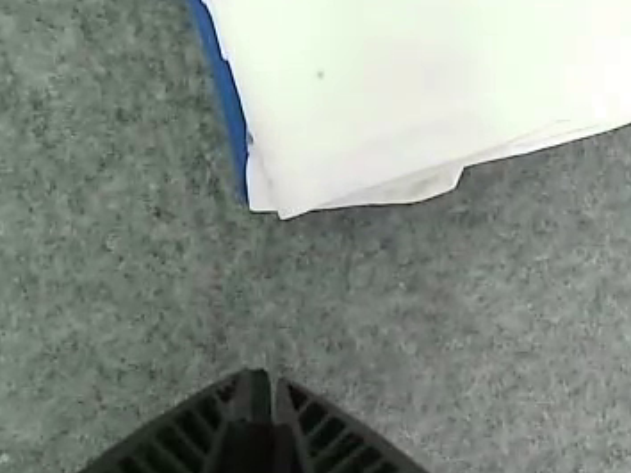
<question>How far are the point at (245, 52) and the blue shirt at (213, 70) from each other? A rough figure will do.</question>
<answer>Roughly 4cm.</answer>
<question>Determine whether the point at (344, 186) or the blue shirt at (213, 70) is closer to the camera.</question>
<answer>It's the point at (344, 186).</answer>
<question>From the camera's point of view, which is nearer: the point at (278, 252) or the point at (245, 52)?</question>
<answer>The point at (245, 52) sits closer.</answer>
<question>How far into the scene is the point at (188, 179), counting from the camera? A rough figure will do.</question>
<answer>That's 26cm.</answer>
